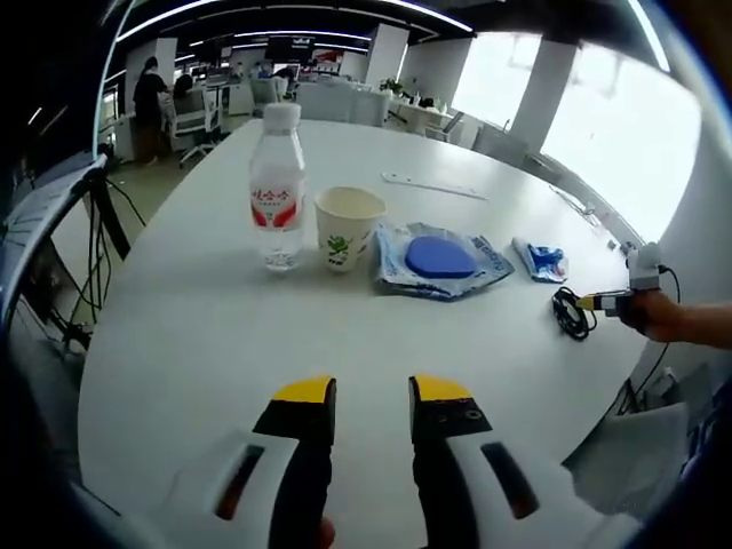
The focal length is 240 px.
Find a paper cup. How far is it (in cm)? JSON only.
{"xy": [355, 203], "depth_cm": 27.3}
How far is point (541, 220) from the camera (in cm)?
62.3
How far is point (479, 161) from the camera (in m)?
0.95
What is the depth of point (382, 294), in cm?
27.1
